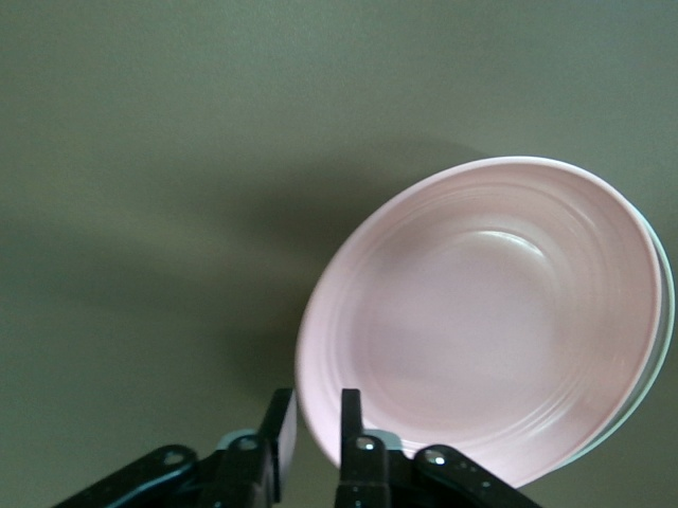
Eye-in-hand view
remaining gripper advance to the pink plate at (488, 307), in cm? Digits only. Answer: 7.5
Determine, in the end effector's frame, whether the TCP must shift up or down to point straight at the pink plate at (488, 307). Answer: up
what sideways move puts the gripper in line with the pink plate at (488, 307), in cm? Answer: right: 9.5
